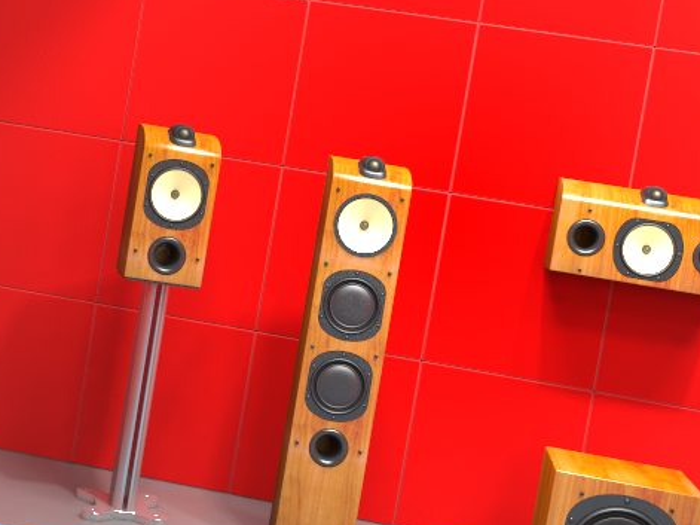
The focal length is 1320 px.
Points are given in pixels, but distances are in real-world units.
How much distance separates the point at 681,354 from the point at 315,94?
1293mm

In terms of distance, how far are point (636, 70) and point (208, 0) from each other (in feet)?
4.14

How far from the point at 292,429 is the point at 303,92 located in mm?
1074

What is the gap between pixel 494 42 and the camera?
3867mm

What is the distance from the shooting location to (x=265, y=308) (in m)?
3.94

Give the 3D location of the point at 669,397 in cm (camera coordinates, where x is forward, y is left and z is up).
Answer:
(386, -91, -39)

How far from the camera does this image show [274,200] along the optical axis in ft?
12.9

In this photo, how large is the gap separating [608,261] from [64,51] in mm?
1723

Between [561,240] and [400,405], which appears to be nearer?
[561,240]

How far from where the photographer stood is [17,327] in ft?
13.1

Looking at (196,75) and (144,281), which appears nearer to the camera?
(144,281)

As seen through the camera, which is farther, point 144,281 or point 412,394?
point 412,394

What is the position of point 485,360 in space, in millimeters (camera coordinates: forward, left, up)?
(3898, -392, -286)

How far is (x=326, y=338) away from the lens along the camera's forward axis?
3369 mm

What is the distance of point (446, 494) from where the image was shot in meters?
3.92

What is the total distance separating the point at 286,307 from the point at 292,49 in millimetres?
765

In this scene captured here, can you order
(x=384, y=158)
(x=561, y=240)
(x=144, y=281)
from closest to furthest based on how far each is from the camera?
(x=144, y=281) < (x=561, y=240) < (x=384, y=158)

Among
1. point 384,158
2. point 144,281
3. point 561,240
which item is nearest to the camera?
point 144,281

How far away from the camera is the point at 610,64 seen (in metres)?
3.85

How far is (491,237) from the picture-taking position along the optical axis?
3.89 meters

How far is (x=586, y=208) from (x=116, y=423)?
60.3 inches

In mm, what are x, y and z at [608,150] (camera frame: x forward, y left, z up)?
(3855, -738, 320)

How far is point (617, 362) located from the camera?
3.87 meters
